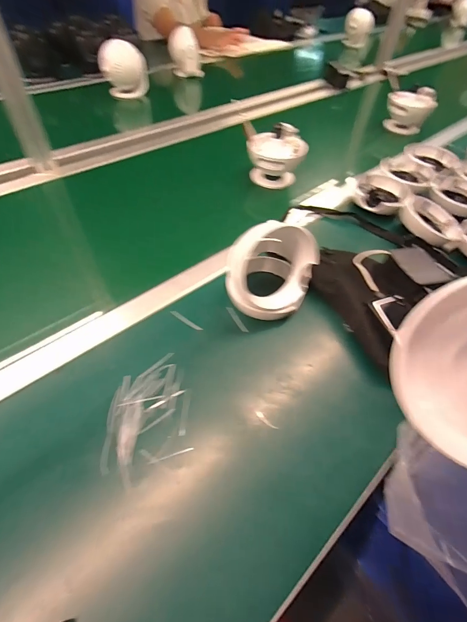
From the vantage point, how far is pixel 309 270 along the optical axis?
1.503ft

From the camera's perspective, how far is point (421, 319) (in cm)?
19.2

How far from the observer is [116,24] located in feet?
3.861

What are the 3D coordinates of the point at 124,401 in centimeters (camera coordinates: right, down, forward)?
(-13.1, 10.9, 37.3)

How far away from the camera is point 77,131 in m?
1.140

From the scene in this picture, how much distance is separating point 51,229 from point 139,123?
55.7cm

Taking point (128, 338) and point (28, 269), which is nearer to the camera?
point (128, 338)

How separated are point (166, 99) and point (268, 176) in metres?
1.349

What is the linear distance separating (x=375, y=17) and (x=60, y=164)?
1874 mm

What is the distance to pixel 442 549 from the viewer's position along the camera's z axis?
0.938 feet

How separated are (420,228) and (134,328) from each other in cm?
54.1

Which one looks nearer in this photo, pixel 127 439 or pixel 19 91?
pixel 127 439

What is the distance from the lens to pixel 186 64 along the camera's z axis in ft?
3.687

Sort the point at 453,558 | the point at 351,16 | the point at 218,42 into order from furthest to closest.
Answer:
the point at 351,16 > the point at 218,42 > the point at 453,558

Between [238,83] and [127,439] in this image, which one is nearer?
[127,439]

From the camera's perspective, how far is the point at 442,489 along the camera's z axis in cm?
30.8

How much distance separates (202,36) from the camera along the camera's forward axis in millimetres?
1366

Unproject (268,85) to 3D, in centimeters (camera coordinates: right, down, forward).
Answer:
(19.1, -122.6, 168.9)

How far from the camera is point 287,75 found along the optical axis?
5.644 ft

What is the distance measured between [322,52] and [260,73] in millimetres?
418

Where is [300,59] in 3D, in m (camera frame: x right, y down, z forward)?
(0.371, -1.400, 1.727)

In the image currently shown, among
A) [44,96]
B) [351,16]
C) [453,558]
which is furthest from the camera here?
[351,16]

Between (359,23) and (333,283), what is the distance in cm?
189.3
